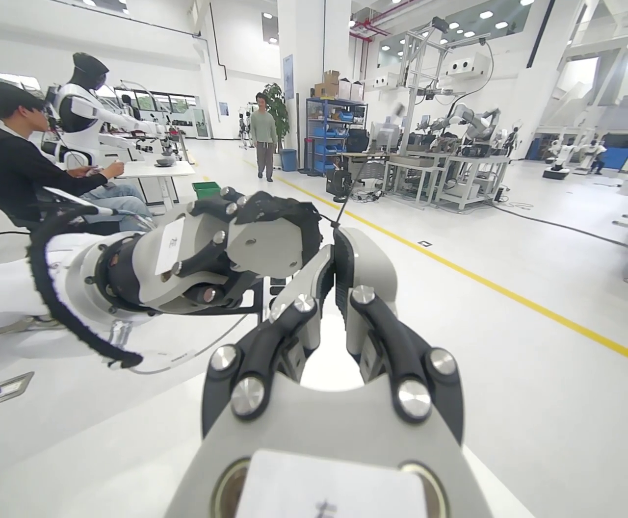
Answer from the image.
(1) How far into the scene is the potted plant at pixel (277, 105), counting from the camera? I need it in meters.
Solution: about 4.757 meters
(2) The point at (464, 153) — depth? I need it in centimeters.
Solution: about 335.5 centimeters
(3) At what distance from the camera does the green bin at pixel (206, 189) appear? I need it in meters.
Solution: about 2.233 meters
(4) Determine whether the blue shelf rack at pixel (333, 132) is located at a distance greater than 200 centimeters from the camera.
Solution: yep
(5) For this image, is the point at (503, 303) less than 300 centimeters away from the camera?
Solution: yep
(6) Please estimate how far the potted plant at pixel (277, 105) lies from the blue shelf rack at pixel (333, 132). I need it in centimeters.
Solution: about 144.1 centimeters
